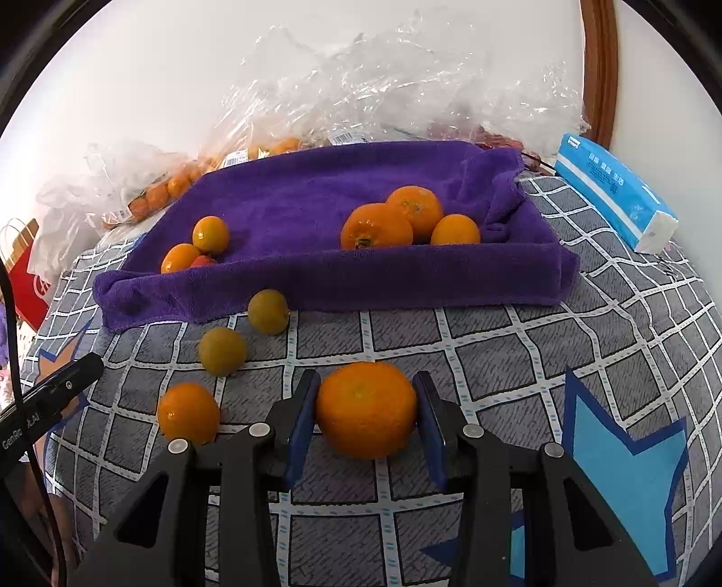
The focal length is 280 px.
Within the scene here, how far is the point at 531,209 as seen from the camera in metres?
0.165

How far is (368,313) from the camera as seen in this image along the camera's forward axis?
160 mm

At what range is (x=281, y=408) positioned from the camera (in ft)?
0.289

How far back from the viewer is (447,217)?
165 millimetres

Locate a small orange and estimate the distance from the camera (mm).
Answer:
[188,412], 100 mm

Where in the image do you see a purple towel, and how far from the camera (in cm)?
(316,199), 25.3 cm

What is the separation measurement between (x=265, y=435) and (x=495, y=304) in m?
0.136

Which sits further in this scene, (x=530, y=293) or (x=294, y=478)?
(x=530, y=293)

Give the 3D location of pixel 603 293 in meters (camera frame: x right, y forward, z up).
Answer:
(0.167, 0.144, 0.010)

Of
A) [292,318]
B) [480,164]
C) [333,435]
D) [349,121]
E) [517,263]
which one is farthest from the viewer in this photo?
[349,121]

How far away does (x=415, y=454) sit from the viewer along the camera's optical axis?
10.5 centimetres

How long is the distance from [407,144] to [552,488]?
1.038 ft

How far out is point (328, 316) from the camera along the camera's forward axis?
16.0 centimetres

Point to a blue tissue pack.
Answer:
[614,199]

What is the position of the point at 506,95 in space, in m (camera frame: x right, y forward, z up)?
(0.220, 0.302, 0.334)

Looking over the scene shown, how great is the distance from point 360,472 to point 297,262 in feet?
0.350

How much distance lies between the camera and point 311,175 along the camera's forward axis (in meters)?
0.284

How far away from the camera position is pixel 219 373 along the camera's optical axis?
131mm

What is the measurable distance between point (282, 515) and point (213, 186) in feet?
1.080

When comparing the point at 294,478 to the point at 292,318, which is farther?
the point at 292,318

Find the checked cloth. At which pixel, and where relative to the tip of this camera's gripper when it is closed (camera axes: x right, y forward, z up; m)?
(497, 343), offset (0.068, 0.006, 0.017)
